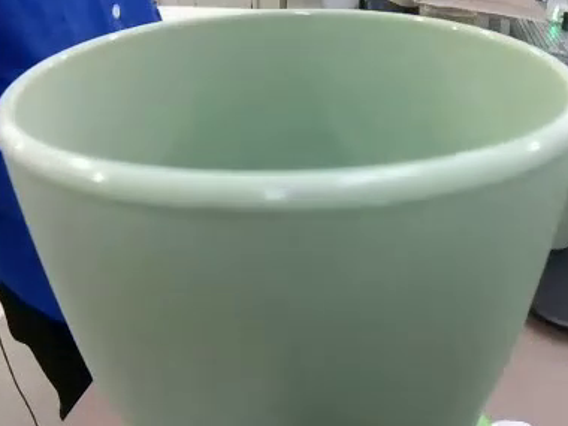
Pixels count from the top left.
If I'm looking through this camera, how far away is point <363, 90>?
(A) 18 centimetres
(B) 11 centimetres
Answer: (B)
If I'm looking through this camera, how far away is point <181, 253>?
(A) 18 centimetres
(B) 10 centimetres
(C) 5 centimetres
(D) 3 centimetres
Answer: (C)
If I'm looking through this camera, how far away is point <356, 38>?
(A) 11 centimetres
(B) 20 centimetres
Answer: (A)
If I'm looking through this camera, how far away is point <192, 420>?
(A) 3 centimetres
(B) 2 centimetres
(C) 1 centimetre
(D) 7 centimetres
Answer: (D)
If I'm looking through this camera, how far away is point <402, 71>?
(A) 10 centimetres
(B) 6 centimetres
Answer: (A)
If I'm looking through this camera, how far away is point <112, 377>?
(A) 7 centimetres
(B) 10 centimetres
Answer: (A)
